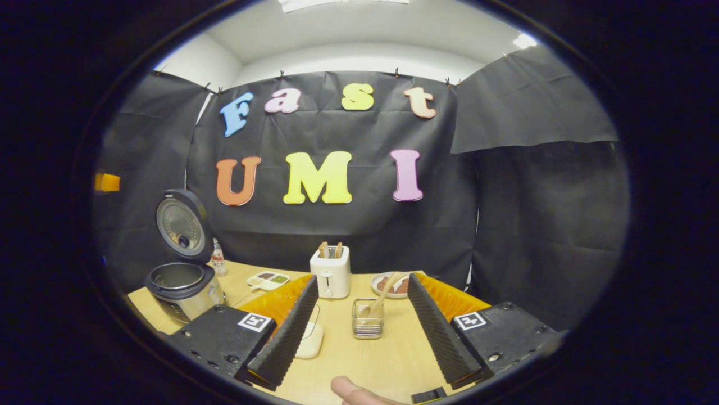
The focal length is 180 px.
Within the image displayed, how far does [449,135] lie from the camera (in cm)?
86.8

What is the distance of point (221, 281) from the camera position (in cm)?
51.8

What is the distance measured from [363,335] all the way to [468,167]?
3.313 feet

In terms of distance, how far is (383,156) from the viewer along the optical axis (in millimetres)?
876

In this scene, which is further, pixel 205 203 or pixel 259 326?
pixel 205 203

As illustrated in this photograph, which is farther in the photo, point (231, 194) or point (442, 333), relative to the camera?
point (231, 194)

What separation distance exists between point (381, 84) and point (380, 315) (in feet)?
4.112

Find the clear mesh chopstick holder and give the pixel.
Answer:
(367,325)

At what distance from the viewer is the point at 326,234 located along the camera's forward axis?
86.0cm

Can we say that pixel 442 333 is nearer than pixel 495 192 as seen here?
Yes

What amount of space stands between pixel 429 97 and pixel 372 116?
43.2 centimetres

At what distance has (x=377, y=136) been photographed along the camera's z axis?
2.868 ft

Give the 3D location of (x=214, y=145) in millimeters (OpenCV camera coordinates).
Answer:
(-890, -431, 767)

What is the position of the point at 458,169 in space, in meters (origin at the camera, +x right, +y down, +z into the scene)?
(0.554, -0.236, 0.864)

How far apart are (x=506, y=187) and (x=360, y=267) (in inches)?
33.97

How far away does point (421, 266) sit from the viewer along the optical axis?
35.55 inches

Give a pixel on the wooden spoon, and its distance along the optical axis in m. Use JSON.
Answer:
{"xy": [376, 305], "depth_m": 0.355}

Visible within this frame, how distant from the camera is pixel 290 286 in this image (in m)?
0.117

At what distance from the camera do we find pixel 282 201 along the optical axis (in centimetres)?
85.3
